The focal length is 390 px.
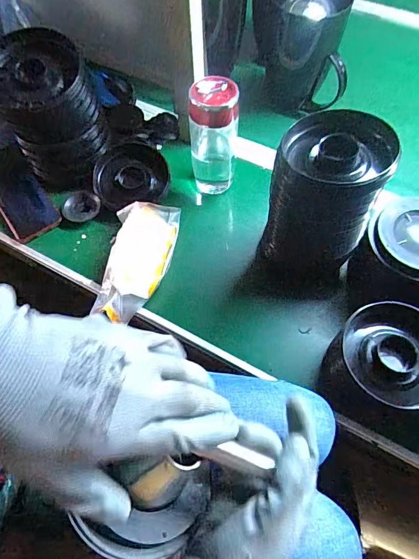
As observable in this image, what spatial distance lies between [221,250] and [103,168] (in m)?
0.233

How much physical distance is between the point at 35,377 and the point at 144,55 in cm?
76.4

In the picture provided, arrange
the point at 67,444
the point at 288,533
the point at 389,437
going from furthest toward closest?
the point at 389,437 > the point at 288,533 > the point at 67,444

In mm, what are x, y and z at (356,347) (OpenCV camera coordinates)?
(174, 80, 462)

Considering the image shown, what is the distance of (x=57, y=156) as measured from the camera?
616mm

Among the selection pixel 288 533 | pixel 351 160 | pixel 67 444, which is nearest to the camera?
pixel 67 444

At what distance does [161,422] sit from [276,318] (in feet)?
1.110

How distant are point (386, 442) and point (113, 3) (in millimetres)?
772

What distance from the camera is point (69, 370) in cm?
20.6

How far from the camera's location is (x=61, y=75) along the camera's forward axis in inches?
21.18

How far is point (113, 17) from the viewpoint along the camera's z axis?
679 millimetres

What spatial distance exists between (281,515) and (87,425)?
154mm

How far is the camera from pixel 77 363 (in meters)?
0.210

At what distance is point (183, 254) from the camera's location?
62.3 cm

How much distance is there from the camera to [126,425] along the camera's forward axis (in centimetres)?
21.4

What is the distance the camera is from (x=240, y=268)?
0.593 meters

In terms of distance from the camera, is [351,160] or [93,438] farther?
[351,160]

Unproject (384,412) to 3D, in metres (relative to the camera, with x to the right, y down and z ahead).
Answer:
(0.213, 0.162, 0.475)

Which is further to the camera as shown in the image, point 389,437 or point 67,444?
point 389,437

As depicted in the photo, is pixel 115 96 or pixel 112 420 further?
pixel 115 96

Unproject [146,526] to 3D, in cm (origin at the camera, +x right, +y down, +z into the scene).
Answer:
(-4.4, 17.1, 27.1)

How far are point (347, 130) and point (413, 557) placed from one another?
486 mm

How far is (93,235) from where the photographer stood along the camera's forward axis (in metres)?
0.608
